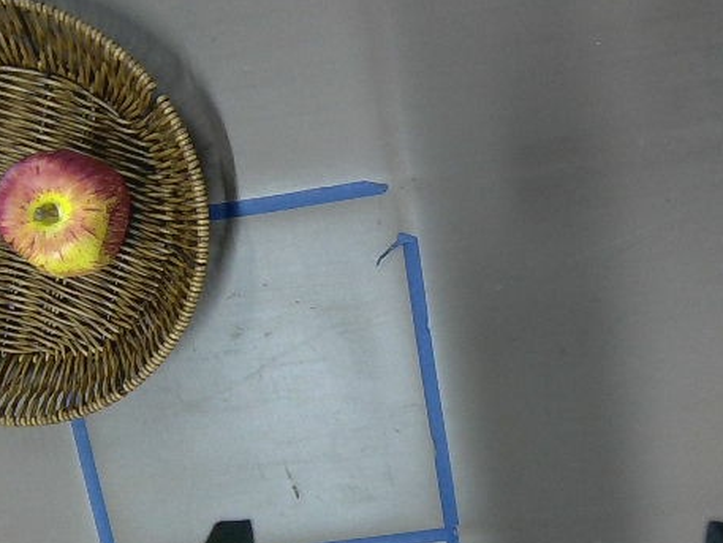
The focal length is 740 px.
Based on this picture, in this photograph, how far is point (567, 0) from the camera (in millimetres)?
424

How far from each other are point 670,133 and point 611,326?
0.12m

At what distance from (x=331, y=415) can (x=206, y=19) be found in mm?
255

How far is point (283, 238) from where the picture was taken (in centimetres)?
46.6

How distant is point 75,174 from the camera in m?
0.41

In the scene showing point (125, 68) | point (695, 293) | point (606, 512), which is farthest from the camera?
point (606, 512)

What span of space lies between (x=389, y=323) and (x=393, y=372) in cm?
3.3

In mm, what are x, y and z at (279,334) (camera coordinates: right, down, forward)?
(-53, 41, 478)

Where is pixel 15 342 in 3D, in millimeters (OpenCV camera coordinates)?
(-219, 45, 482)

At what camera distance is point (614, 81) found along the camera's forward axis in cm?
43.0

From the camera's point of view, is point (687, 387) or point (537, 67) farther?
point (687, 387)

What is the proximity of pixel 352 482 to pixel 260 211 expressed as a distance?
189mm

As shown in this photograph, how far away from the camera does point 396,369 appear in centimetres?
47.5

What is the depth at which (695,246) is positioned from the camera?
1.456 ft

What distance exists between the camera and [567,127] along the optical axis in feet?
1.44

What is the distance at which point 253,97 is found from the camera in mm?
450

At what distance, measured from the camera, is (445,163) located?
0.45m

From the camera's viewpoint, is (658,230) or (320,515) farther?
(320,515)

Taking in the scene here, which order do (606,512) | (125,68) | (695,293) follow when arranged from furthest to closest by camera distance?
(606,512)
(695,293)
(125,68)

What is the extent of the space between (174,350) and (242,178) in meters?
0.12

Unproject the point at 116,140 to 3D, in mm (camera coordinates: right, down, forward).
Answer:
(-147, -79, 458)

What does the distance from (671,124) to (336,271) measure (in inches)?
8.70
